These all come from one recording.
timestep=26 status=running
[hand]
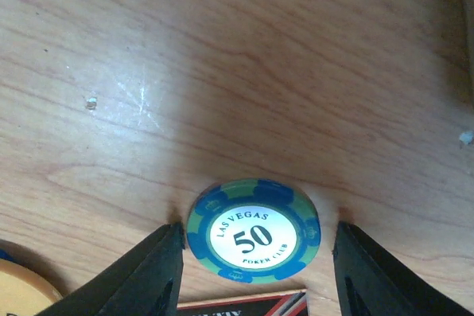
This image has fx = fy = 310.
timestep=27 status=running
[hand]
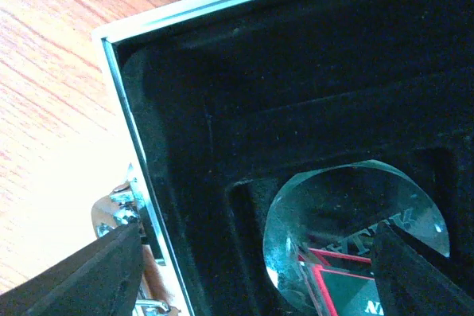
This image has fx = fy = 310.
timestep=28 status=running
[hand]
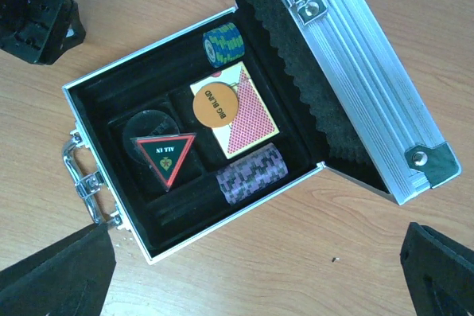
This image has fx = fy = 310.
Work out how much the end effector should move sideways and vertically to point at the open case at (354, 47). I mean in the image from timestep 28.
right 4.0 cm and up 4.6 cm
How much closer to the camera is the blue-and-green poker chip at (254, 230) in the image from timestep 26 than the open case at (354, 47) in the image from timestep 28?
4.4 cm
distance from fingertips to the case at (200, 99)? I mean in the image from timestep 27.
4.6 cm
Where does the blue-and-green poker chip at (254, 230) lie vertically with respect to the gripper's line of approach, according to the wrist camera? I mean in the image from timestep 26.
up 0.8 cm
